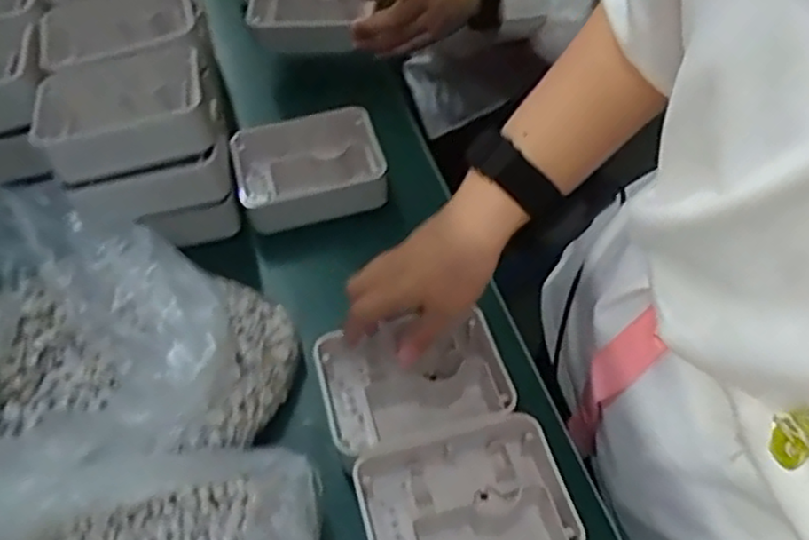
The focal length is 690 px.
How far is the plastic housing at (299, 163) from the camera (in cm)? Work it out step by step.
Opposite edges: (237, 188), (383, 153)
True span ≈ 13.9 cm
Span in the image = √((383 − 237)² + (188 − 153)²) = 150 px
Depth = focal length × true span ÷ span in the image = 690 × 13.9 ÷ 150 = 63.9 cm
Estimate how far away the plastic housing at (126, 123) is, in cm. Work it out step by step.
Opposite edges: (31, 138), (217, 92)
True span ≈ 15.3 cm
Span in the image = √((217 − 31)² + (138 − 92)²) = 192 px
Depth = focal length × true span ÷ span in the image = 690 × 15.3 ÷ 192 = 55.0 cm
